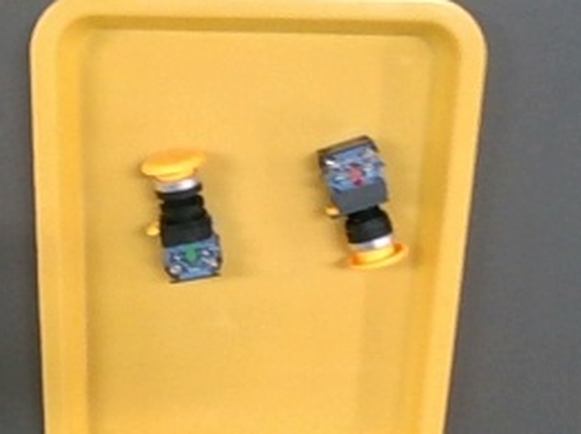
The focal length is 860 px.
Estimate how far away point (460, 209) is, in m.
0.53
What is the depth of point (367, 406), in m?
0.60
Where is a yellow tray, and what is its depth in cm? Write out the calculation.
Pixel: (260, 390)
Edge pixels: (36, 241), (466, 251)
Size in pixels = sqrt((466 - 36)^2 + (251 - 241)^2) = 430 px
Actual size: about 27.0 cm
Distance = focal length * actual size / size in pixels = 860 * 27.0 / 430 = 54.0 cm
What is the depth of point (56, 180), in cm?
52.9
